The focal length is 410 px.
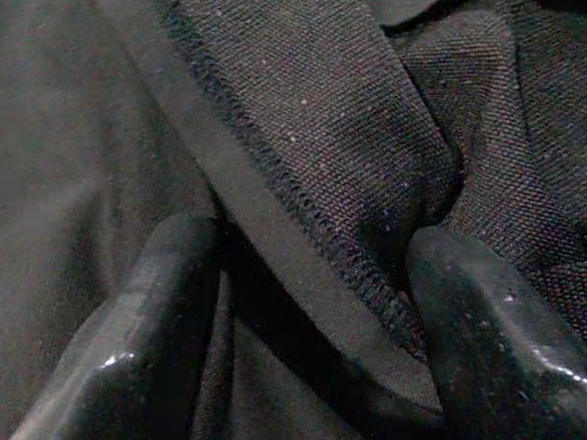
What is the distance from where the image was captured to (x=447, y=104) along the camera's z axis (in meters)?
0.102

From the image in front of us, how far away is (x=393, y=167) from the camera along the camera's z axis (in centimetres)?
9.7

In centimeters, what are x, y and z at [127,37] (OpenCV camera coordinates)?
(-3.8, -4.1, 9.1)

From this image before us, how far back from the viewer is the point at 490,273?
72mm

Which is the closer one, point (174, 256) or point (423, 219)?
point (174, 256)

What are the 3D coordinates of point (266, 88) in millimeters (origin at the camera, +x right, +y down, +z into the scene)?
(-6, -30, 92)

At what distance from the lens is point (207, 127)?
0.089 metres

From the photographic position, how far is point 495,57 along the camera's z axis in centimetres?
9.6

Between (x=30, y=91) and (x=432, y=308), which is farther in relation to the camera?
(x=30, y=91)

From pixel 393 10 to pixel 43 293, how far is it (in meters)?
0.114

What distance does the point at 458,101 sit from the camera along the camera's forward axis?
3.97 inches

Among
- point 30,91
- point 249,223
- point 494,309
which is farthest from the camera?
point 30,91

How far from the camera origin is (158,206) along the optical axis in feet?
0.343

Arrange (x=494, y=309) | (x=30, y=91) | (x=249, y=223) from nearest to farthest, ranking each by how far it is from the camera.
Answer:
(x=494, y=309)
(x=249, y=223)
(x=30, y=91)

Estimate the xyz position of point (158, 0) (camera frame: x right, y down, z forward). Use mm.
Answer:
(-30, -50, 91)

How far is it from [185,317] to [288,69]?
60 mm

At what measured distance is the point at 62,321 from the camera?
0.092m

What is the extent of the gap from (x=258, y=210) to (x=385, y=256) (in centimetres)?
3.2

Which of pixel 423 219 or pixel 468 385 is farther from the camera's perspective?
pixel 423 219

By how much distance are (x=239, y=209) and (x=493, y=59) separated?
69 mm

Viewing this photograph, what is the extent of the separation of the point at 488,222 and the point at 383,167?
0.028 metres

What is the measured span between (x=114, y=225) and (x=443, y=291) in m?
0.080

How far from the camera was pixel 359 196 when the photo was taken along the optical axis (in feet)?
0.303
